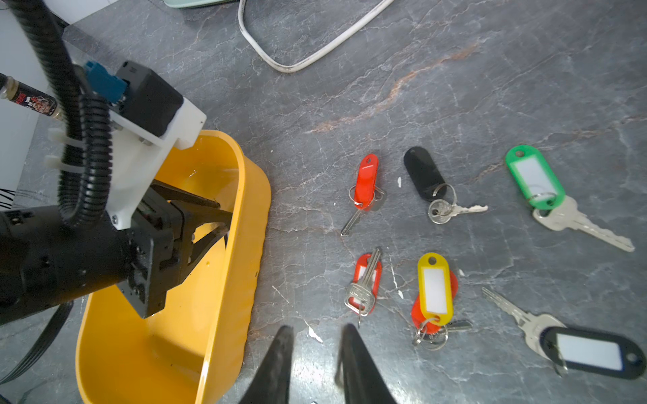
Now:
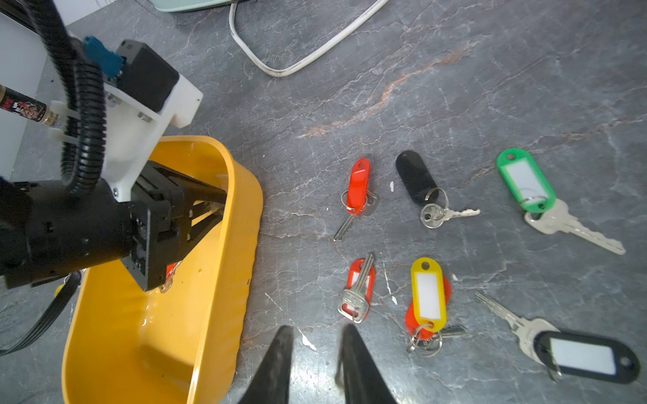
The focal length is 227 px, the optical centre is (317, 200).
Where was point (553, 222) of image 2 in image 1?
[561, 219]
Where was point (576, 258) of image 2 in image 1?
[584, 255]
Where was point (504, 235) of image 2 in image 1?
[512, 231]
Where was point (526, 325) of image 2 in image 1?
[532, 320]
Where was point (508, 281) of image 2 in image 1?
[515, 277]
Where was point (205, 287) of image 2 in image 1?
[213, 279]
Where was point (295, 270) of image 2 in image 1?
[302, 264]
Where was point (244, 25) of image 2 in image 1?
[253, 21]
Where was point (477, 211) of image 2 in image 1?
[485, 207]
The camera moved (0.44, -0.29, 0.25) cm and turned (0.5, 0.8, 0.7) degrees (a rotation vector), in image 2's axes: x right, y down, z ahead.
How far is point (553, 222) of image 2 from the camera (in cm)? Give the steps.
Same point in image 1: (561, 219)
Lens distortion: small
With the camera's turn undone = (561, 219) rotated by (-0.5, -0.8, -0.7) degrees = (555, 218)
Shift in y = 218 − 222 = -4 px, too small to triangulate
Estimated depth ≈ 15.8 cm
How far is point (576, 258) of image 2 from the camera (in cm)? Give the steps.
Same point in image 1: (584, 255)
Lens distortion: small
With the camera's turn undone = (584, 255) rotated by (-0.5, -0.8, -0.7) degrees = (578, 253)
Shift in y = 253 − 258 = -5 px, too small to triangulate
Estimated depth ≈ 15.2 cm
